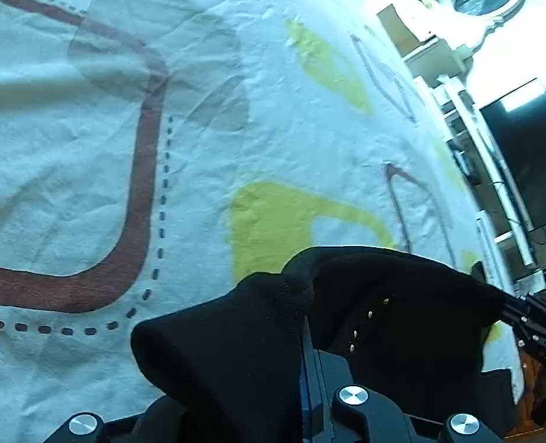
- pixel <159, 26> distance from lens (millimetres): 286
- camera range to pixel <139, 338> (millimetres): 73
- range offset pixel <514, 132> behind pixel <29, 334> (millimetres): 1595
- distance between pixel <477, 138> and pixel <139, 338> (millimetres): 2199
